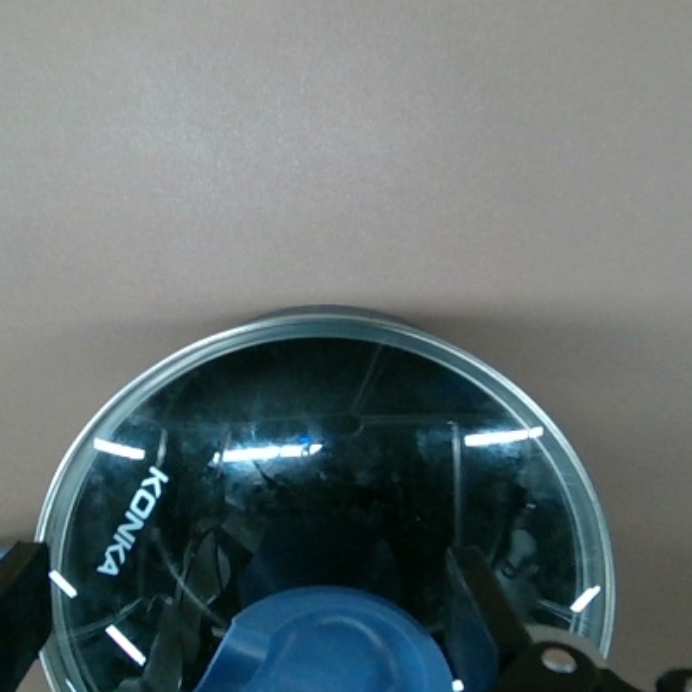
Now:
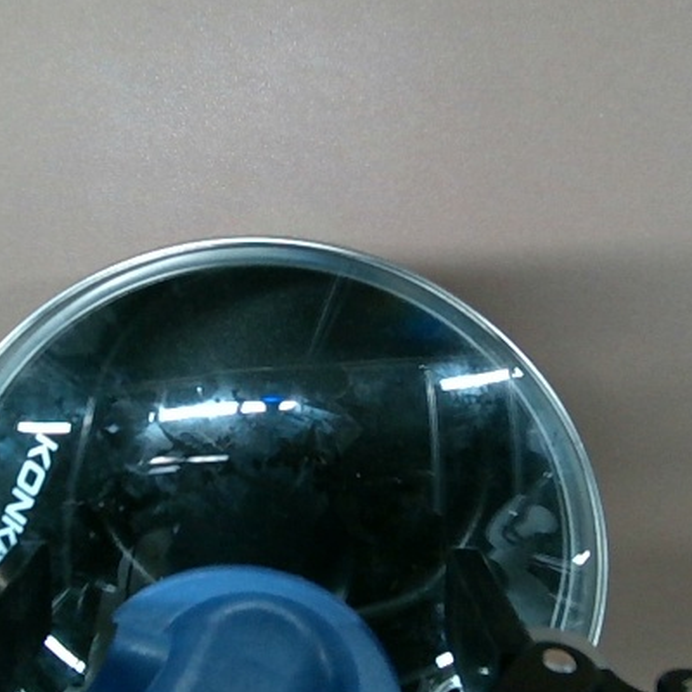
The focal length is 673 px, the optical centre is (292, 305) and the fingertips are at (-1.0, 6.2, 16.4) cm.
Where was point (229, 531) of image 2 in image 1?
[302, 556]
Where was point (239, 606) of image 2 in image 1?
[325, 620]
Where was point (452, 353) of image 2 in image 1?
[479, 406]
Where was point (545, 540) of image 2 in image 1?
[560, 565]
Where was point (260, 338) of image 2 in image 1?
[315, 388]
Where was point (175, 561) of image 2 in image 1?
[262, 580]
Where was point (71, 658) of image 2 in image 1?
[138, 653]
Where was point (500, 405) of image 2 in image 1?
[521, 453]
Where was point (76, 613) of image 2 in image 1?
[147, 618]
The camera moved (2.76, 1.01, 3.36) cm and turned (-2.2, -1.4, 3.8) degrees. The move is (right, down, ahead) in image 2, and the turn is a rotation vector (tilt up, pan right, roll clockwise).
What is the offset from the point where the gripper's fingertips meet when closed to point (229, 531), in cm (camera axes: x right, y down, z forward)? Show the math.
In image 1: (302, 556)
Lens distortion: small
Without the rotation = (302, 556) rotated by (2.2, 1.4, -3.8) degrees = (334, 525)
Disparity in x = 334 - 229 = 105 px
Pixels from centre = 334 - 292 = 42 px
Depth = (focal length * move right - pixels from centre * move ahead) / disparity = (673 * 2.76 - 42 * 3.36) / 105 = (1857.48 - 141.12) / 105 = 1716.36 / 105 = 16.3 cm
Right of the camera = (x - centre x) * depth / focal length = (229 - 292) * 16.3 / 673 = -1.5 cm
Down from the camera = (y - centre y) * depth / focal length = (531 - 305) * 16.3 / 673 = 5.5 cm
From the fingertips = (right, down, depth) - fingertips = (-1.5, 5.5, 16.3) - (-1.0, 6.2, 16.4) = (-0.5, -0.7, -0.1) cm
Between the fingers? yes
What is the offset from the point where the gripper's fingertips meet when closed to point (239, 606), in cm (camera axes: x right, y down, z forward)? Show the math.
In image 1: (325, 620)
Lens distortion: small
Without the rotation = (325, 620) rotated by (2.2, 1.4, -3.8) degrees = (360, 586)
Disparity in x = 360 - 239 = 121 px
Pixels from centre = 360 - 292 = 68 px
Depth = (focal length * move right - pixels from centre * move ahead) / disparity = (673 * 2.76 - 68 * 3.36) / 121 = (1857.48 - 228.48) / 121 = 1629 / 121 = 13.5 cm
Right of the camera = (x - centre x) * depth / focal length = (239 - 292) * 13.5 / 673 = -1.1 cm
Down from the camera = (y - centre y) * depth / focal length = (606 - 305) * 13.5 / 673 = 6.0 cm
From the fingertips = (right, down, depth) - fingertips = (-1.1, 6.0, 13.5) - (-1.0, 6.2, 16.4) = (-0.1, -0.2, -2.9) cm
Between the fingers? maybe
